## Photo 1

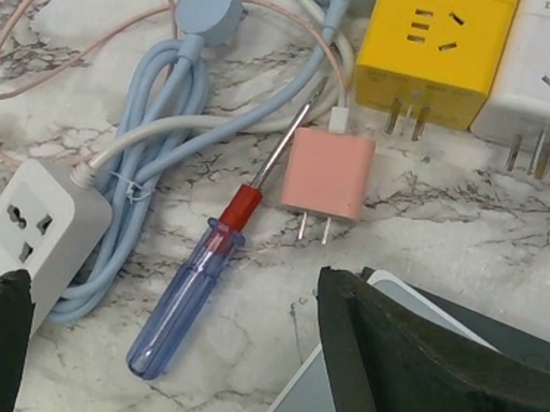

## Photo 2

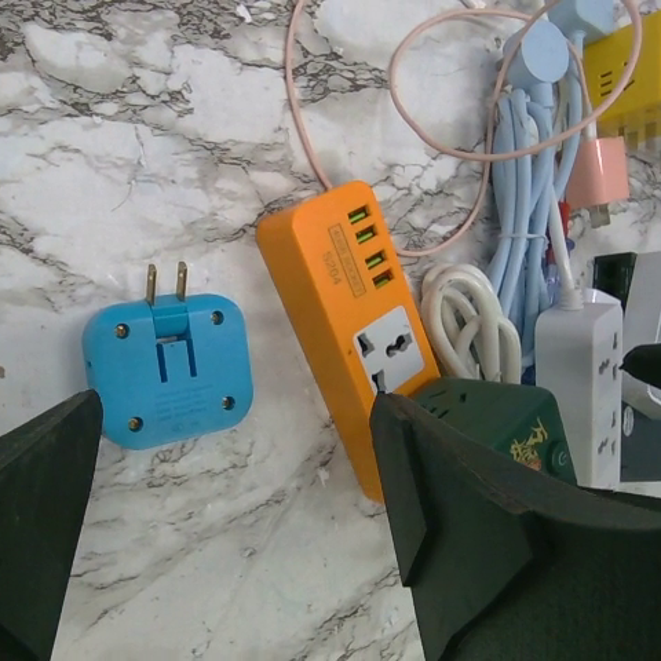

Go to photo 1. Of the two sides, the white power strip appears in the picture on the left.
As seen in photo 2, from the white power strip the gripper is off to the left.
